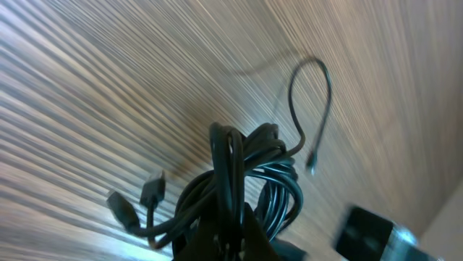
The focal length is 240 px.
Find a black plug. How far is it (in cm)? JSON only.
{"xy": [123, 209], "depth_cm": 19.2}
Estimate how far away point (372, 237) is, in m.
0.172
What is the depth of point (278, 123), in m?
0.256
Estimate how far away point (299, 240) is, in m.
0.360
